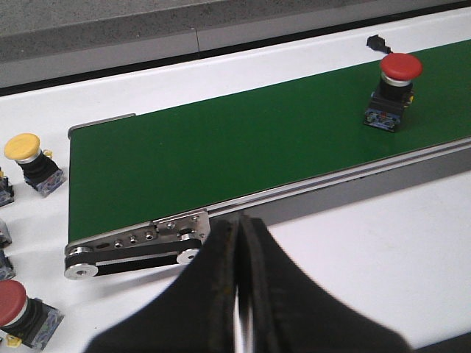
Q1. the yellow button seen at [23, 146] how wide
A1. The real-world width of the yellow button seen at [23, 146] is close to 37 mm.

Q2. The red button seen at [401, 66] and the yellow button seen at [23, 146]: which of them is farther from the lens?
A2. Of the red button seen at [401, 66] and the yellow button seen at [23, 146], the more distant from the viewpoint is the yellow button.

